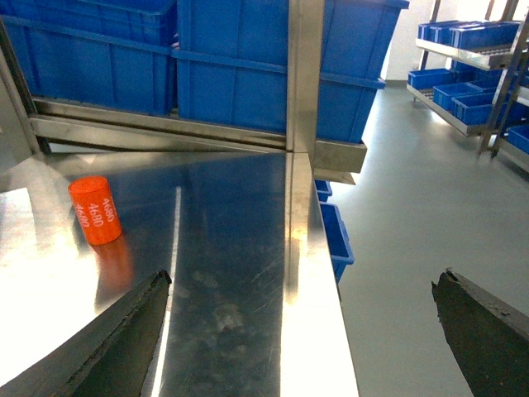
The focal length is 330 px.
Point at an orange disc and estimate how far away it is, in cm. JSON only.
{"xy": [91, 194], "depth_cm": 41.3}
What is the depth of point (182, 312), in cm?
35.4
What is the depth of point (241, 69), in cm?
73.0
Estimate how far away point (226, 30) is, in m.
0.695
